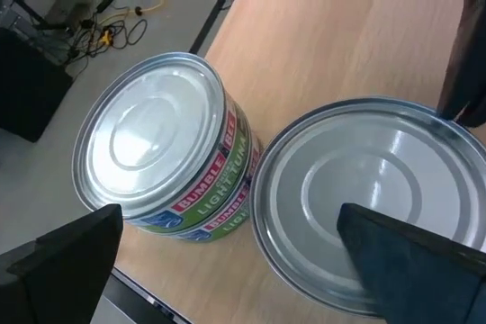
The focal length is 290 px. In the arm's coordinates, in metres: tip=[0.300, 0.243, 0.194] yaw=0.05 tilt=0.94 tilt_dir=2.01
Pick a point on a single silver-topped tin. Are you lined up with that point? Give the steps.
Single silver-topped tin: pixel (366, 198)
Spot straight below the gripper: (250, 227)
Gap right in the image ≈ 0.045 m
Gap up in the image ≈ 0.006 m
Image right, in the arm's axes = (cos(yaw), sin(yaw)) = (cos(0.05), sin(0.05)) = (0.999, 0.050)
Image up, in the arm's axes = (-sin(yaw), cos(yaw)) = (-0.050, 0.999)
Move = gap right × image right + gap up × image up = 0.045 × (0.999, 0.050) + 0.006 × (-0.050, 0.999) = (0.045, 0.008) m
Goal = tip + move = (0.300, 0.243) + (0.045, 0.008) = (0.345, 0.251) m
Distance to move = √(0.045² + 0.008²) = 0.046 m
Lined up (within 0.02 m)? 0.046 ≥ 0.02, so no
